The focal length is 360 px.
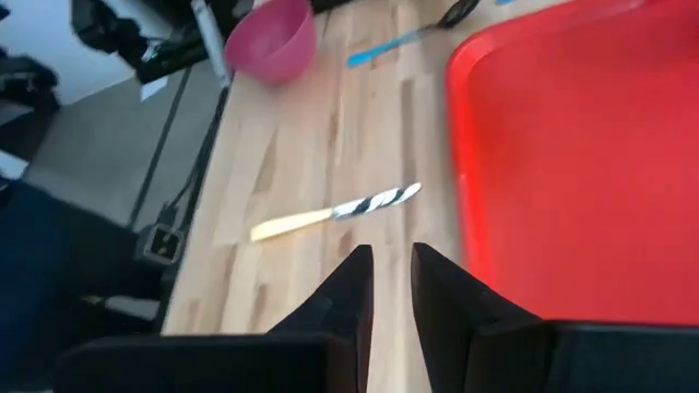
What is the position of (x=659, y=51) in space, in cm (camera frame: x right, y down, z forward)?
(29.6, -14.1, 34.2)

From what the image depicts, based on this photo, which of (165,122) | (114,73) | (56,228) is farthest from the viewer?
(114,73)

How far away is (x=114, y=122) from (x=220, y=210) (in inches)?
125.16

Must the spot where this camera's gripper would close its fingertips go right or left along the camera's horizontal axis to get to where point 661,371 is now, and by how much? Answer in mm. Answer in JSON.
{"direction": "right", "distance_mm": 20}

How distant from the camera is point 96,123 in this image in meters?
3.130

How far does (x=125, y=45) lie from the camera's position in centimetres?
73.5

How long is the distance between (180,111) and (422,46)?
2566mm

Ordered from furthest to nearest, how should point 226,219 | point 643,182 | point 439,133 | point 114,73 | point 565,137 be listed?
point 114,73 → point 226,219 → point 439,133 → point 565,137 → point 643,182

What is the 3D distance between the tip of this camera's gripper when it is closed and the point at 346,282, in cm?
3.4

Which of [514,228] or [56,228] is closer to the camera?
[514,228]

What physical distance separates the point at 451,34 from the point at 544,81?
15.3 cm

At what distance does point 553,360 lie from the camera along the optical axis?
0.039 meters

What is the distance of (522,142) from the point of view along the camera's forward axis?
35.9 cm

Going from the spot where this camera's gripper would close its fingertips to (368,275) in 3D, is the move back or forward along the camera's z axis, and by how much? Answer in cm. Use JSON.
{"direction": "back", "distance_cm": 2.7}

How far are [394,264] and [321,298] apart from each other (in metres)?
0.297

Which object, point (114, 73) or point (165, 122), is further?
point (114, 73)

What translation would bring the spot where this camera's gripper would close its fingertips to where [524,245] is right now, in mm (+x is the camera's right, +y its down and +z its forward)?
(140, 24, 205)

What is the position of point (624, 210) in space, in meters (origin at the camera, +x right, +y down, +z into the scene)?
(0.225, 0.011, 0.294)

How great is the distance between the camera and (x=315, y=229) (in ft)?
1.378

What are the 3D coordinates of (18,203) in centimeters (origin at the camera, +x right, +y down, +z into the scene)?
(-54.2, 1.1, 56.4)

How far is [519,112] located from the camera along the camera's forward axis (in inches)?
14.80

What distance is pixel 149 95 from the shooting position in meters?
2.955

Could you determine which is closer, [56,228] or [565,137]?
[565,137]

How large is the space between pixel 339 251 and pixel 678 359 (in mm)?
365

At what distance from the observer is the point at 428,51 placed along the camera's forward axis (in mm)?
478

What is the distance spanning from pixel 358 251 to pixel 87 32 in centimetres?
82.9

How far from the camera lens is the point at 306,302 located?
0.069 m
